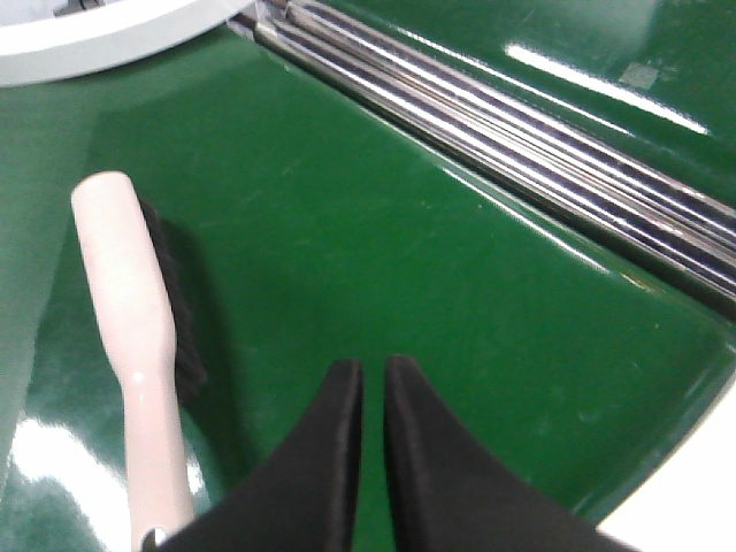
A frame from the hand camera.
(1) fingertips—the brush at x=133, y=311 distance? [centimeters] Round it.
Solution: 21
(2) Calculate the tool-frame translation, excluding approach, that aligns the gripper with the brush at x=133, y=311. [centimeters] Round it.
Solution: 12 left; 6 down
